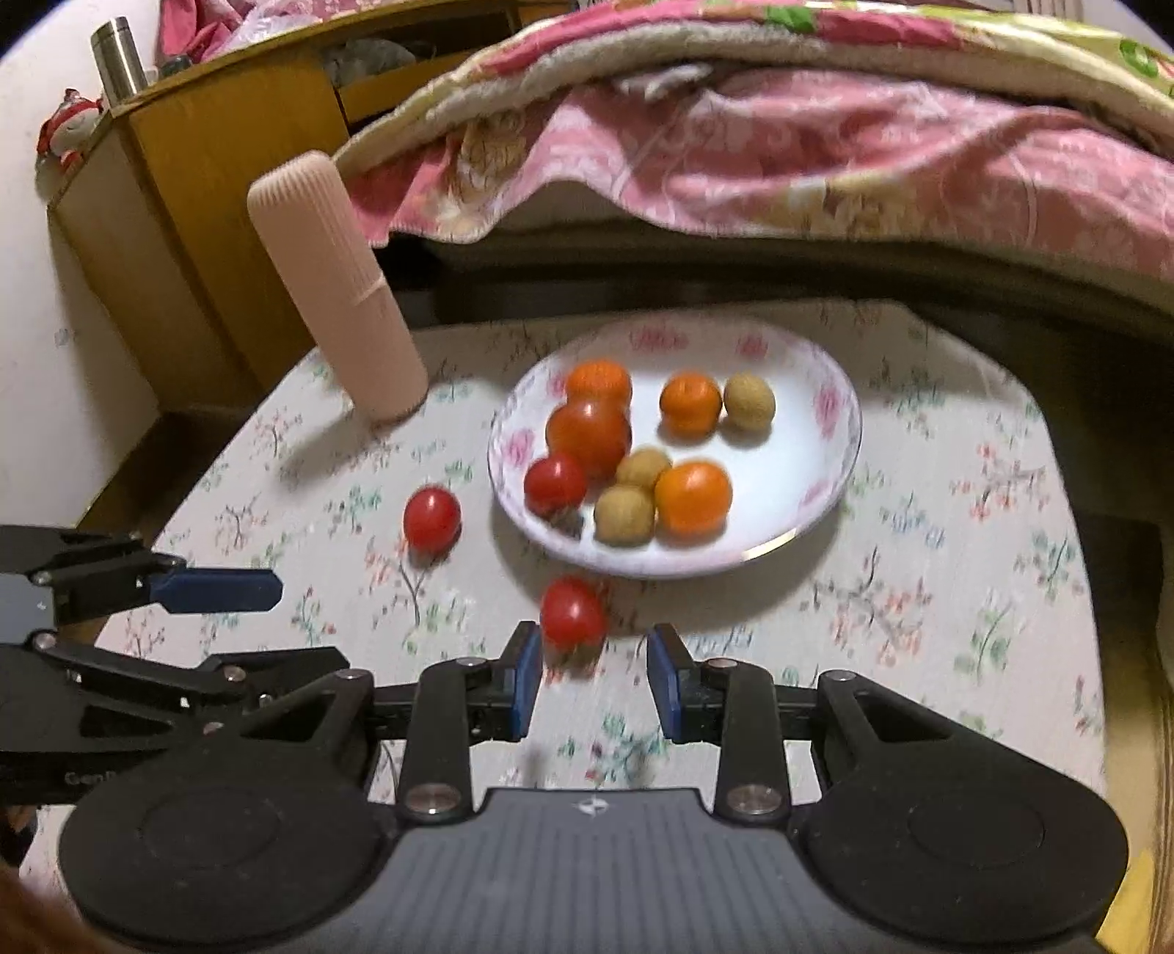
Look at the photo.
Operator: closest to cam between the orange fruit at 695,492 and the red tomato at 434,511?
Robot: The orange fruit
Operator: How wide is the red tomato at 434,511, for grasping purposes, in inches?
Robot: About 1.1 in
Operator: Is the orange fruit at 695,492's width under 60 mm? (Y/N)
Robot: Y
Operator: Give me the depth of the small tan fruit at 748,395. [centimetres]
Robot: About 26.3 cm
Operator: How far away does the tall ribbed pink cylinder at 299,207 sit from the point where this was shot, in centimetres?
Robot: About 23.4 cm
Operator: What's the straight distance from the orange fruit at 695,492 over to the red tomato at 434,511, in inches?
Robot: About 5.0 in
